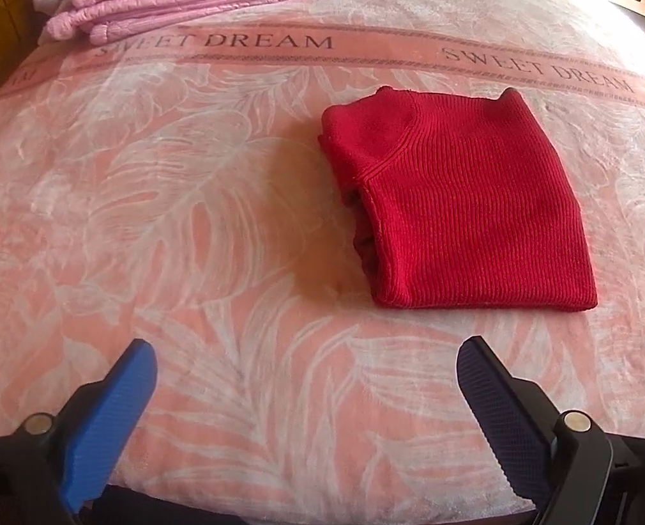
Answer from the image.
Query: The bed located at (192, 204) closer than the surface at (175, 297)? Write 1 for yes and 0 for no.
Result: 0
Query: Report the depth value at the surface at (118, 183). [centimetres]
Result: About 36.5 cm from the camera.
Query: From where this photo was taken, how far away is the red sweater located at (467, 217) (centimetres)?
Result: It's about 31.2 cm away.
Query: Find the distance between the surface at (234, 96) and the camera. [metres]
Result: Around 0.453 m.
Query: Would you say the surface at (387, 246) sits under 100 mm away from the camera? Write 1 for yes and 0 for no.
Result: 0
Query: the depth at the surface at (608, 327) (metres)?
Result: About 0.291 m from the camera.
